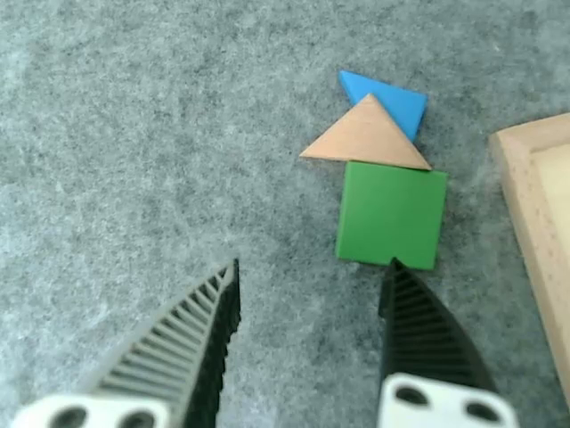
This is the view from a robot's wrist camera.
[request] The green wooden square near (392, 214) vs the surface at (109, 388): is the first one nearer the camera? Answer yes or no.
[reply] no
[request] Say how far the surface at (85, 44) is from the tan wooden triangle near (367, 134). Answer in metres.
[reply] The direct distance between the surface at (85, 44) and the tan wooden triangle near (367, 134) works out to 0.114 m.
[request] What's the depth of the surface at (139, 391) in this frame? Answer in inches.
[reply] Seen from the camera, the surface at (139, 391) lies at a depth of 3.0 in.
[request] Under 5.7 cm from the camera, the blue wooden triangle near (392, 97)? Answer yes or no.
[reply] no
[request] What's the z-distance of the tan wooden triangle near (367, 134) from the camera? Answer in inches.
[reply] Measured from the camera, the tan wooden triangle near (367, 134) is 5.1 in away.
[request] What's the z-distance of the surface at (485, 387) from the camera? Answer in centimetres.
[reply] Seen from the camera, the surface at (485, 387) lies at a depth of 7.2 cm.
